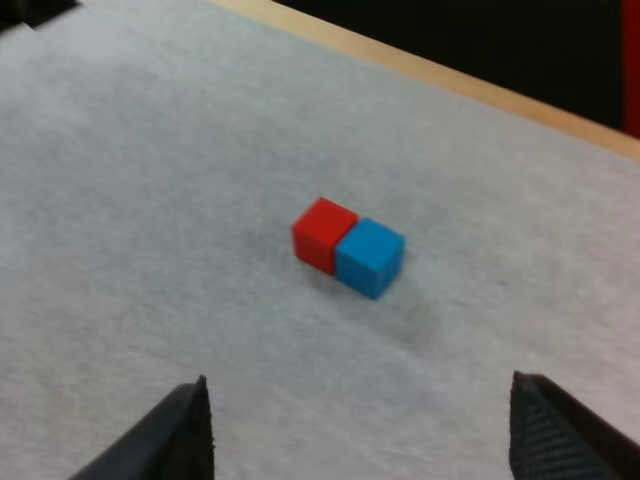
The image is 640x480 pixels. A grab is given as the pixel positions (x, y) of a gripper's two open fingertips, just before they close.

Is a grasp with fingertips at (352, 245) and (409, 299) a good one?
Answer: No

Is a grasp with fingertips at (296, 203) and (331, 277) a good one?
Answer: No

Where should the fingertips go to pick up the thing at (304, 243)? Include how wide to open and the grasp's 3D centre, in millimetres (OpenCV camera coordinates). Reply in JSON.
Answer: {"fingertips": [[349, 307], [408, 239]], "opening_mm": 83, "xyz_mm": [43, 18, 489]}

